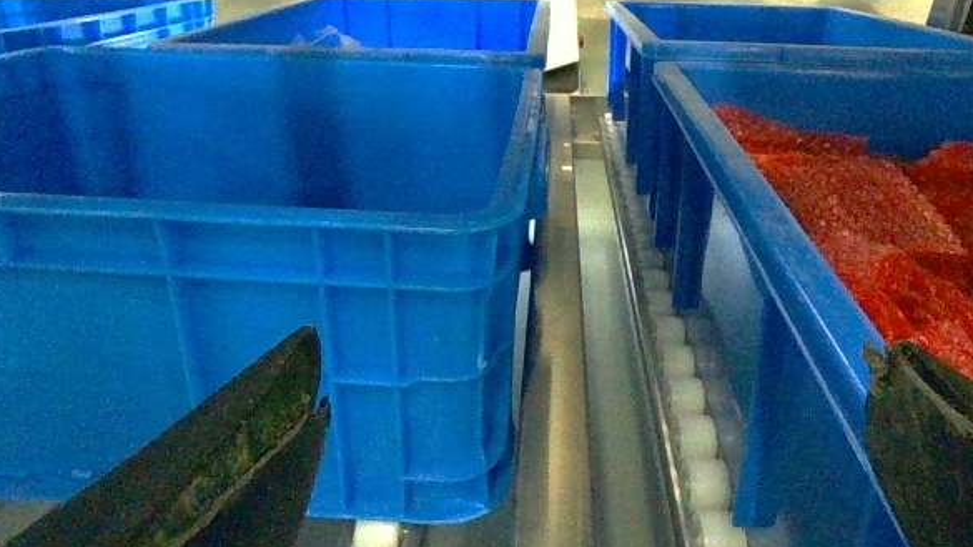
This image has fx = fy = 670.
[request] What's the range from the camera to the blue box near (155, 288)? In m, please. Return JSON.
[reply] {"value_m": 0.275}
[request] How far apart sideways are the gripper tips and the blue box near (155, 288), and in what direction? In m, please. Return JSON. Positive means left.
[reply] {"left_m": 0.169}
